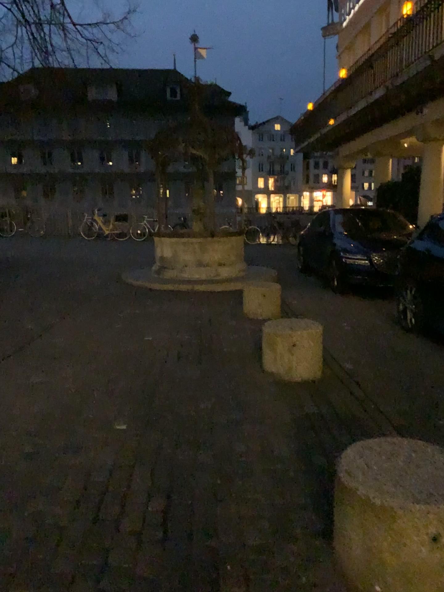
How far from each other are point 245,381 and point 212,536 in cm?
186

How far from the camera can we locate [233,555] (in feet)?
6.10

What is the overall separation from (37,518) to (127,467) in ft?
1.70

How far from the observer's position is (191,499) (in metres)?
2.21

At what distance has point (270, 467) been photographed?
251 cm

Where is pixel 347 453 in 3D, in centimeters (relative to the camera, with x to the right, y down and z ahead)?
(46, 60, 180)

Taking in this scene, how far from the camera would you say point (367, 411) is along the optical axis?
3.22 metres

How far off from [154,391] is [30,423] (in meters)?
0.88

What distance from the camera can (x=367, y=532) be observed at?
1.59 meters

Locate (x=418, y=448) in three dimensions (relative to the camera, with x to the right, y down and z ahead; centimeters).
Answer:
(74, 59, 183)

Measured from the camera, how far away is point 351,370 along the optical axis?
13.4 feet

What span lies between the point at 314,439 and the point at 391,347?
2.29 m

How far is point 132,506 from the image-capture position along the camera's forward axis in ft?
7.09

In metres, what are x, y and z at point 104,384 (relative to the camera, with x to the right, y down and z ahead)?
(-0.88, 0.71, 3.68)

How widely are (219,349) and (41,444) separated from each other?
2.15 meters

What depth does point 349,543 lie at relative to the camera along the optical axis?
165 cm

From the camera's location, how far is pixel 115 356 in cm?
435
